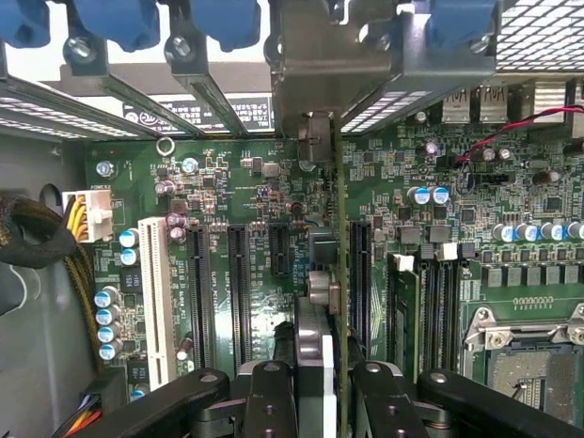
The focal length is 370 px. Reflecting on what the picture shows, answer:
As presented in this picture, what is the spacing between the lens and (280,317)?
19.3cm

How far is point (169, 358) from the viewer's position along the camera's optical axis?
0.601 ft

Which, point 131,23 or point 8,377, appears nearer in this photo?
point 131,23

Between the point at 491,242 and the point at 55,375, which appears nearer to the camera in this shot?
the point at 55,375

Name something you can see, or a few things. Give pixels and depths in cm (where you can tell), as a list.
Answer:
- gpu (340, 273)
- CPU socket (528, 358): 19.8 cm

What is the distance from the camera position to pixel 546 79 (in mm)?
155

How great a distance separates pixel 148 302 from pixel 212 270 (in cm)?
3.4

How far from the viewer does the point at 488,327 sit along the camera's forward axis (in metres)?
0.19

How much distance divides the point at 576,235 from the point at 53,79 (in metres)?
0.23

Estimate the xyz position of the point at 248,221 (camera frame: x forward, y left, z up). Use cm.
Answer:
(18.7, 2.2, -0.1)

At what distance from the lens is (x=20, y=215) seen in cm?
13.4

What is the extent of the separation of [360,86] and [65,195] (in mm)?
137

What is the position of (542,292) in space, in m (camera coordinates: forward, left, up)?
(0.196, -0.135, -0.040)

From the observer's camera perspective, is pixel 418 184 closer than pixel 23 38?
No

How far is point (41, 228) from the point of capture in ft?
0.47

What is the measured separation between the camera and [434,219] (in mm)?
190

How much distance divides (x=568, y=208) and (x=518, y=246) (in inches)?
1.30

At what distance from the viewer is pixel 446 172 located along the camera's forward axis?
18.8 cm
